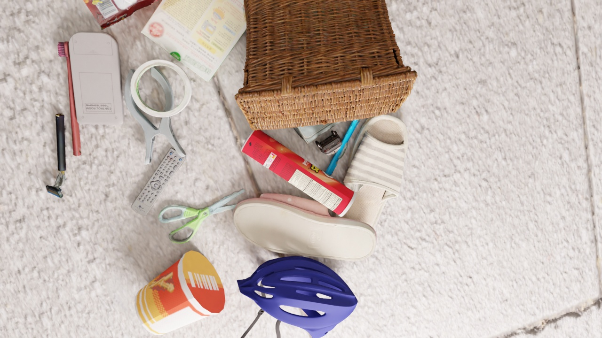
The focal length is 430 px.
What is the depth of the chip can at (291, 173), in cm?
76.8
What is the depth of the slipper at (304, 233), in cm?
81.6
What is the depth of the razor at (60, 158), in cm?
74.1
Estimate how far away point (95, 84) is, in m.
0.706
